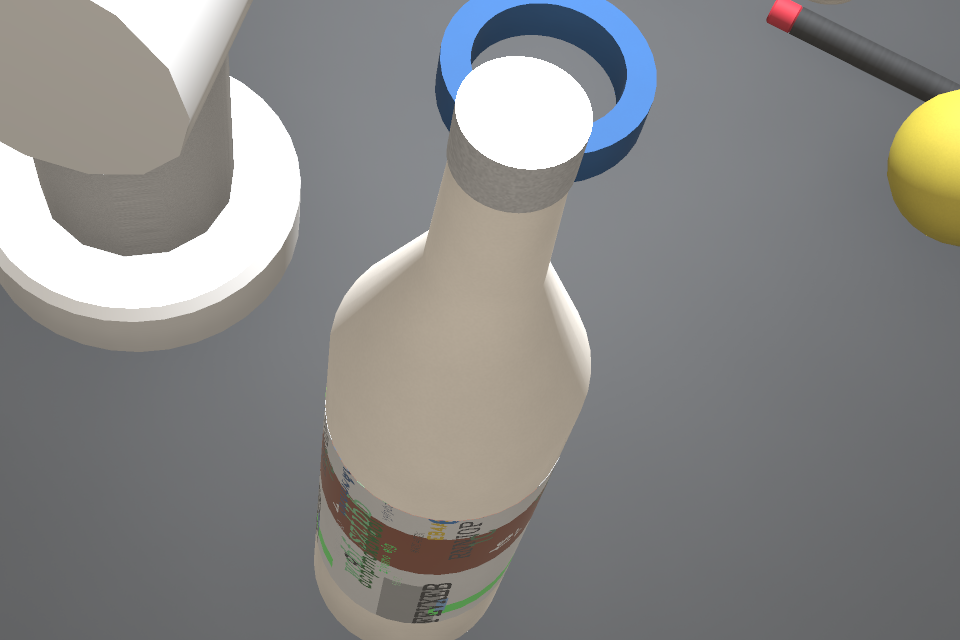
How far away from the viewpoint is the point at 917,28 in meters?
0.732

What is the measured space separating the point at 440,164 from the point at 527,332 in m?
0.311

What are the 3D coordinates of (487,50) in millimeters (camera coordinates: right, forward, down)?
(4, 687, -135)

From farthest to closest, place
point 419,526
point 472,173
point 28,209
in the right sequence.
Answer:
point 28,209
point 419,526
point 472,173

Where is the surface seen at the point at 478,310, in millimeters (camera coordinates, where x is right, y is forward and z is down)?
(0, 340, -2)

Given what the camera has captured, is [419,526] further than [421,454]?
Yes

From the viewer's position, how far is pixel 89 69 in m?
0.428

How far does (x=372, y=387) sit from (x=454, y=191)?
0.266 feet

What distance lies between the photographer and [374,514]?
0.421m

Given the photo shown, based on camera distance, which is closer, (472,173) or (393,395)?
(472,173)

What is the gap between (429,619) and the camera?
0.501 m

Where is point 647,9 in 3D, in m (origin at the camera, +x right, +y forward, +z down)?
(0.087, 0.714, -0.162)

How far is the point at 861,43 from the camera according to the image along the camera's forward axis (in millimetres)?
702

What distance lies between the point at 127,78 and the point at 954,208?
0.379 meters

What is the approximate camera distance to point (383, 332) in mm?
363

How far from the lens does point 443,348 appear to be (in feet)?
1.151

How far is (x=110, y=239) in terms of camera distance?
21.91 inches

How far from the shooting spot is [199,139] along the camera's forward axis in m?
0.520

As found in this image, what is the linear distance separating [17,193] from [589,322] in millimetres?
253

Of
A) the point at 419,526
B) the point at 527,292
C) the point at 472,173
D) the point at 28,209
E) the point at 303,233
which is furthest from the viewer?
the point at 303,233

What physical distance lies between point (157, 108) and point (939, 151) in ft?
1.181

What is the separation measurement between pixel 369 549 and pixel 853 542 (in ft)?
0.786
